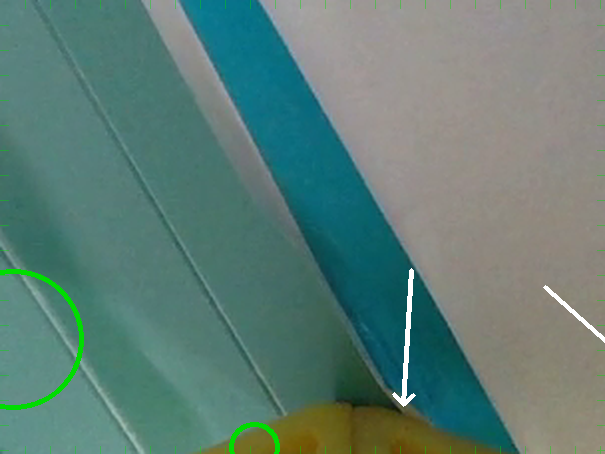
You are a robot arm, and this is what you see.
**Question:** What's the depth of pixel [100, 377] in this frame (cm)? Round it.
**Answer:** 10 cm

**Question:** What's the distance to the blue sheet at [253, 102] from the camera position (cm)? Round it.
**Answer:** 7 cm

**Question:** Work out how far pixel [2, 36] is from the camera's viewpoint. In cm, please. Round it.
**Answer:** 8 cm

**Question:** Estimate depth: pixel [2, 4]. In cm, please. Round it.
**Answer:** 8 cm

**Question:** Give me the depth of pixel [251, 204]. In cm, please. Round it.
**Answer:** 8 cm

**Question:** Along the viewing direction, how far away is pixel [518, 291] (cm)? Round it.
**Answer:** 7 cm

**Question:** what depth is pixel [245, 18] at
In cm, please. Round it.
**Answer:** 7 cm

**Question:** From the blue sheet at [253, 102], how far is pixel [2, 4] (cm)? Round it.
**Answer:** 3 cm

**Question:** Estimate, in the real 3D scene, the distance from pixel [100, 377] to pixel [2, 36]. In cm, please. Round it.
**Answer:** 4 cm

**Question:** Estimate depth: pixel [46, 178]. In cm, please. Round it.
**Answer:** 9 cm

